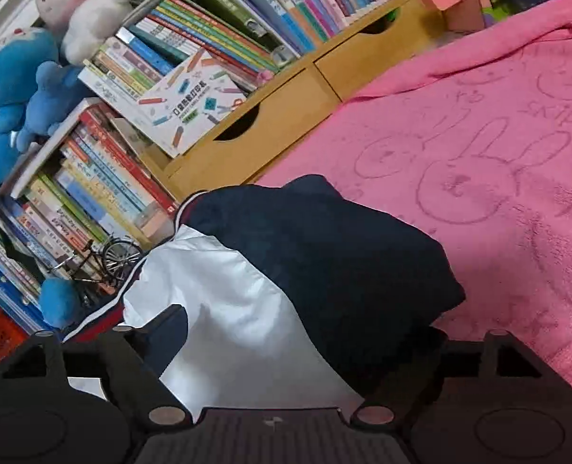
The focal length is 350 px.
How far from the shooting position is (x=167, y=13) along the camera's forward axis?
41.3 cm

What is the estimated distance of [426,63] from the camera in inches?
12.88

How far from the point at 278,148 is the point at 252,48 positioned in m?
0.155

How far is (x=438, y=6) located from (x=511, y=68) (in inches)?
5.86

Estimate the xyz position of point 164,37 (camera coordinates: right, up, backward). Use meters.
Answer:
(-0.170, 0.276, -0.428)

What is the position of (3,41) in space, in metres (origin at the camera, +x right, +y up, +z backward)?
(-0.421, 0.287, -0.347)

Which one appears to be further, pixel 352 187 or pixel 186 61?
pixel 186 61

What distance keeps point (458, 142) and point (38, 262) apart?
57.1 cm

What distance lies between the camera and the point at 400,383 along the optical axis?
0.068 meters

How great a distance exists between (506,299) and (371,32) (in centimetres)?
40.6

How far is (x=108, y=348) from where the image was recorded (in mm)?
79

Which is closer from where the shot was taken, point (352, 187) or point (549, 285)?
point (549, 285)

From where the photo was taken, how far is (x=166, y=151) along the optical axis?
0.425m

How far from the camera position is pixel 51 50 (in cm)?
39.6

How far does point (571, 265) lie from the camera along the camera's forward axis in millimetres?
102

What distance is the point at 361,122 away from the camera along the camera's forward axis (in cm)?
35.6

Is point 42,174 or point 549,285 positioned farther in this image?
point 42,174

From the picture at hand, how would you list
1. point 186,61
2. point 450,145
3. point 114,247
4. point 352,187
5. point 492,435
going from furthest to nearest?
point 114,247 → point 186,61 → point 352,187 → point 450,145 → point 492,435

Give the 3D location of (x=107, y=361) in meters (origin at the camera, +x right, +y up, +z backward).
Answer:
(-0.042, -0.031, -0.073)

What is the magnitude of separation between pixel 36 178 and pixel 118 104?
6.64 inches

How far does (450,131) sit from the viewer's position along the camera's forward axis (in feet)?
0.753

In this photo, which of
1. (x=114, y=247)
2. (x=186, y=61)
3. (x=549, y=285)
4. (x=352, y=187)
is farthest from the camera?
(x=114, y=247)

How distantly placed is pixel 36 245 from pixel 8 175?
4.79 inches
